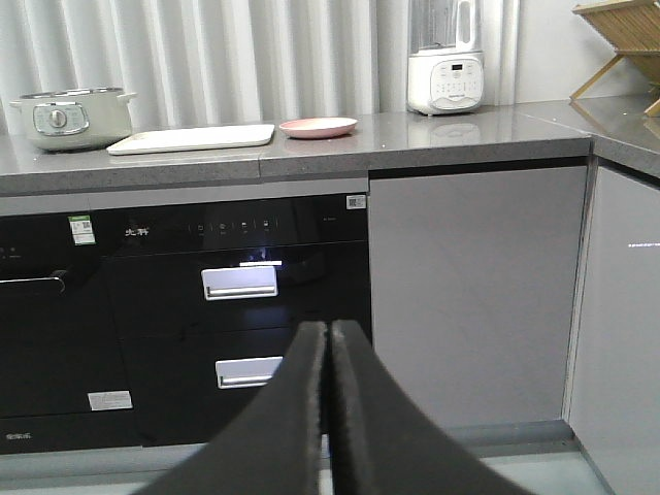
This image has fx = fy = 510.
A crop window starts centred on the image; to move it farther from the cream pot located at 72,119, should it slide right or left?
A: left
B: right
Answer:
B: right
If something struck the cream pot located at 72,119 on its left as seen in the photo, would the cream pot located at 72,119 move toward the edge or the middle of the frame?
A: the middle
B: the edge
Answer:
A: the middle
